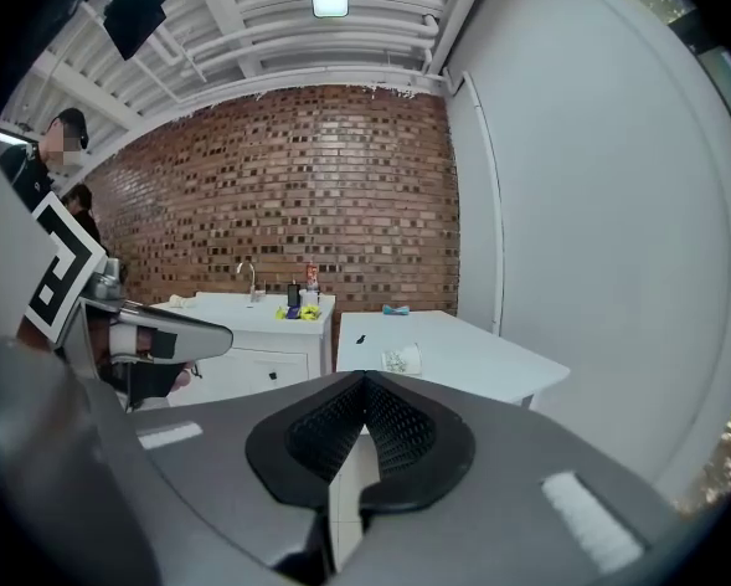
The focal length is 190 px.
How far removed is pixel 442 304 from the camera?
1249 mm

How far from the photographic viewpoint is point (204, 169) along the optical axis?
99.8cm

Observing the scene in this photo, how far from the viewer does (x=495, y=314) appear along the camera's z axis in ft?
2.769

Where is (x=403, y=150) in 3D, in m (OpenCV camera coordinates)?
(0.273, -0.994, 1.091)

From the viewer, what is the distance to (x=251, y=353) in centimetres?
70.7

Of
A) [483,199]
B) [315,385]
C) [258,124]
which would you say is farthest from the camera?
[258,124]

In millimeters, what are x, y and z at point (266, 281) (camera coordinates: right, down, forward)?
(-651, -72, 1138)

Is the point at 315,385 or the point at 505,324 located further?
the point at 505,324

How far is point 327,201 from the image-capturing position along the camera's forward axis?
3.624 feet

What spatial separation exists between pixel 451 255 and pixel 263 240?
4.159 ft

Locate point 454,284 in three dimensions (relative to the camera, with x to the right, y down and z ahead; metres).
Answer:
(0.626, -0.052, 1.237)

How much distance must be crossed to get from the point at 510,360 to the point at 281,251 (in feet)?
4.151

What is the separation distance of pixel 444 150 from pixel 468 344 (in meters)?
1.354

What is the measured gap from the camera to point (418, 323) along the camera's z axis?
858 millimetres

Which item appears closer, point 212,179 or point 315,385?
point 315,385

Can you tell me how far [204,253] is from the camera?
42.71 inches

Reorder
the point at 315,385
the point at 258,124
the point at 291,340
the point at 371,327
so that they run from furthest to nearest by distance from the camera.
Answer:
the point at 258,124 → the point at 371,327 → the point at 291,340 → the point at 315,385

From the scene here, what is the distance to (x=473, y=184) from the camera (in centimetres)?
96.8

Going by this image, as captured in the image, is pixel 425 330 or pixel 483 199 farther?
pixel 483 199

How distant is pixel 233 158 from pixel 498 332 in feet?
6.710

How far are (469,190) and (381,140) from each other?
0.698 metres

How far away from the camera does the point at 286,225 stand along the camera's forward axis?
43.46 inches

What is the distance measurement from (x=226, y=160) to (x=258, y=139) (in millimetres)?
293
